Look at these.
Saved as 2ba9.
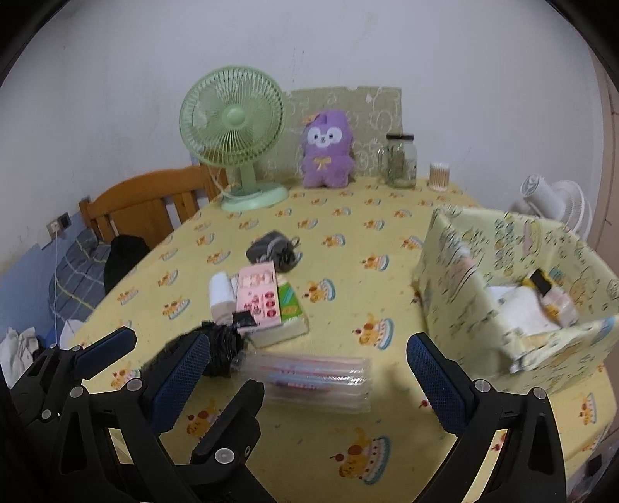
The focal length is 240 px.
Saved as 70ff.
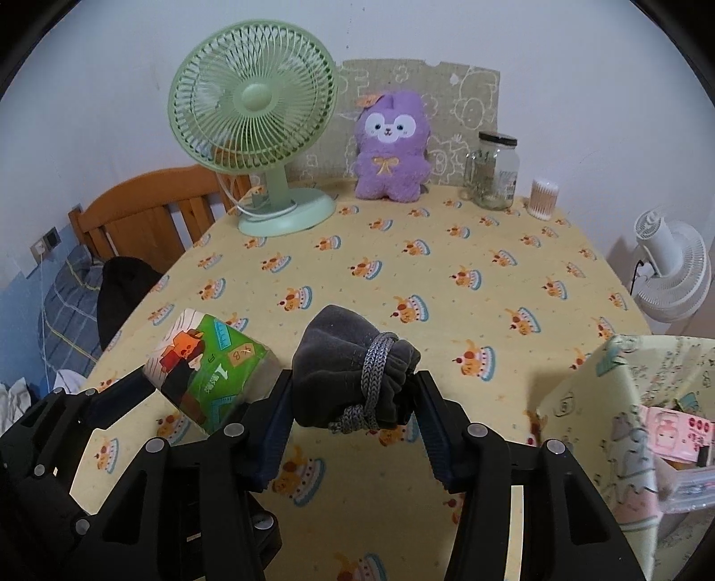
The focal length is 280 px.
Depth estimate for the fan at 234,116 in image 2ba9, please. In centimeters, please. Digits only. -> 36.0
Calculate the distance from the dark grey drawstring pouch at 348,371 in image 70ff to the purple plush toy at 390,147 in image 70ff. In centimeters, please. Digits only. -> 42.8
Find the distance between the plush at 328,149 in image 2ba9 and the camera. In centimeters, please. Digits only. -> 53.9
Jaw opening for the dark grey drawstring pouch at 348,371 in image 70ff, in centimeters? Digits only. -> 5.1
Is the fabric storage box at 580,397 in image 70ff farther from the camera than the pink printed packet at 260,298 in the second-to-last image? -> nope
